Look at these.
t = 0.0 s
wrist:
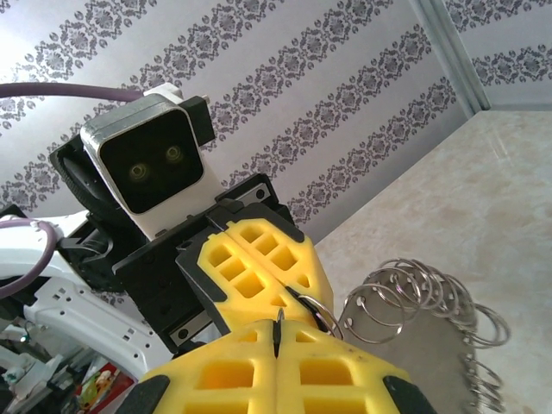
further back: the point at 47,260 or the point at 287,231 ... the point at 47,260
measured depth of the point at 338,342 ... 0.077 metres
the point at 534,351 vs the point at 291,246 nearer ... the point at 291,246
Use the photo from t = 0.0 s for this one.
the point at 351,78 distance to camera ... 0.737 metres
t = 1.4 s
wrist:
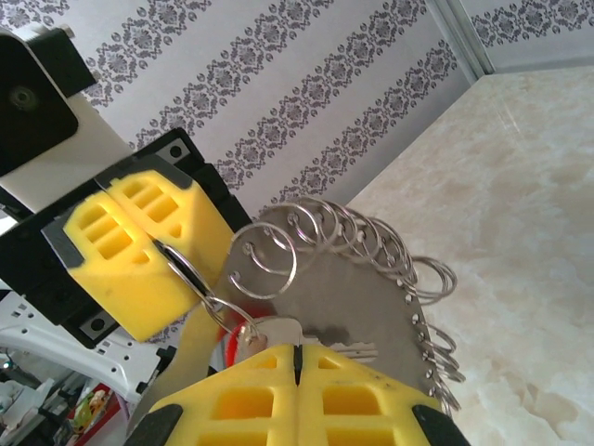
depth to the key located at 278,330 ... 0.114 metres
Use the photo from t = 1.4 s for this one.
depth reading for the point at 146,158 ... 0.154 metres
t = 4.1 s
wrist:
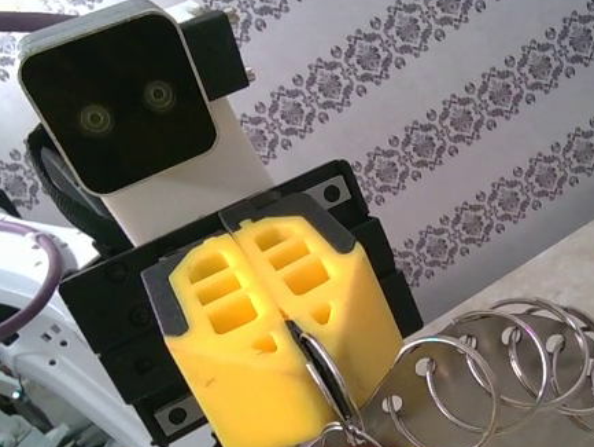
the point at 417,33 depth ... 0.689 metres
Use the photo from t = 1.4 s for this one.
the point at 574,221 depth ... 0.383 metres
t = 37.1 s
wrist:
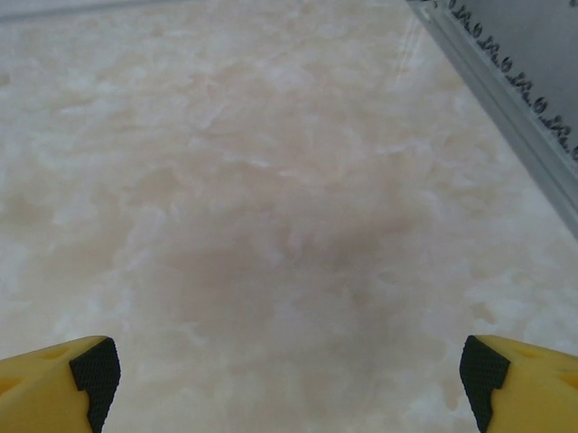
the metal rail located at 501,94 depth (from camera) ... 0.319 metres
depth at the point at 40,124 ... 0.264 metres
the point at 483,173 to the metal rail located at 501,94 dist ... 0.125 metres
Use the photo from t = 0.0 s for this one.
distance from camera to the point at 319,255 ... 0.725 metres
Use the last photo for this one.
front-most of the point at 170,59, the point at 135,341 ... the point at 135,341
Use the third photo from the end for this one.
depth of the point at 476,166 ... 0.558 metres
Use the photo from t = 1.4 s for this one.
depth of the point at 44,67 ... 0.137 metres
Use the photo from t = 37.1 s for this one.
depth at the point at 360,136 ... 0.261 metres
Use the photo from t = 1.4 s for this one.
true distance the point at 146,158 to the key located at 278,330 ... 0.094 metres
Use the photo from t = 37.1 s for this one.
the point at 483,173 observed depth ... 0.245 metres
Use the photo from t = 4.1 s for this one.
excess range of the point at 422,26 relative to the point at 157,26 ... 0.536 metres
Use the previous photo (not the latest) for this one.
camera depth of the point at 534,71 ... 0.694 metres
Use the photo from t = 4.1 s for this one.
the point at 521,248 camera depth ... 0.753 metres
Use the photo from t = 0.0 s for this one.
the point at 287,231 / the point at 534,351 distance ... 0.336 metres
